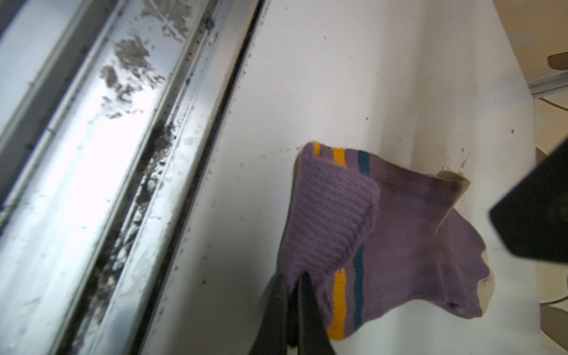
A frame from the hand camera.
The camera sees point (77,82) at a depth of 2.6 inches.
When point (334,132) and point (218,324) are compared by camera distance, the farther is point (334,132).
The distance from the camera to point (166,343) comes out to 3.0 inches.
The camera sees point (221,132) at a depth of 3.6 inches.
The depth of point (195,290) is 3.2 inches.
In the real scene, point (221,132) and point (401,14) are separated by 7.9 inches, point to point.
